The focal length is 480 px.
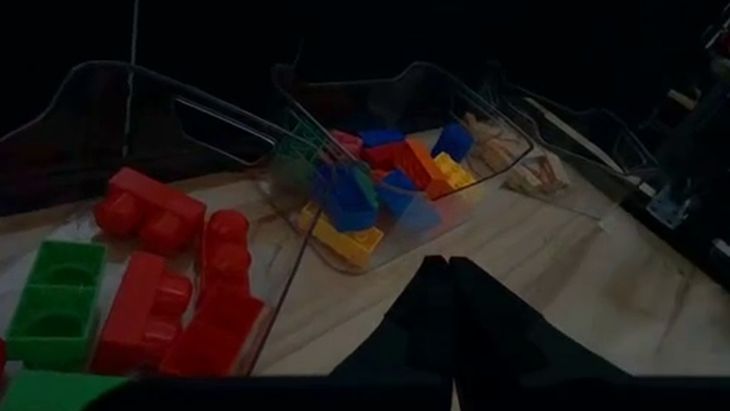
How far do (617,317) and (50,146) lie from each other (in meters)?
0.555

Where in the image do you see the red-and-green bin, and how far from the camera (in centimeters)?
(110,151), 36.8 centimeters

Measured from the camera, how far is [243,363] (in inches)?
12.58

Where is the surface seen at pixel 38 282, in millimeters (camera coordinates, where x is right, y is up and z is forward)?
(-174, -41, 270)

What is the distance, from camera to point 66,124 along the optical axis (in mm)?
333

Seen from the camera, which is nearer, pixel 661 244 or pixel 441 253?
pixel 441 253

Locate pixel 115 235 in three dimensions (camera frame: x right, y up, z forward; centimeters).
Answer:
(-17.7, -2.1, 35.5)

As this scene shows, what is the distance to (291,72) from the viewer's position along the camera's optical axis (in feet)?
1.390

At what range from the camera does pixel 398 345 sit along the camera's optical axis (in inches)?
2.56

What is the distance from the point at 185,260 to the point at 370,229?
14.7 cm

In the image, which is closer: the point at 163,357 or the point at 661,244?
the point at 163,357

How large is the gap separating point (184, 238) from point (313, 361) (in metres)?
0.128

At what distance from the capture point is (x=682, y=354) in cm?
50.8

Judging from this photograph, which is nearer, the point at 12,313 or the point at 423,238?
the point at 12,313

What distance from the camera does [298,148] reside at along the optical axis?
0.419 m

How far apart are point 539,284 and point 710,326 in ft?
0.902

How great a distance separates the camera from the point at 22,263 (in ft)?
1.044

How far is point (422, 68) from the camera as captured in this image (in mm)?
549
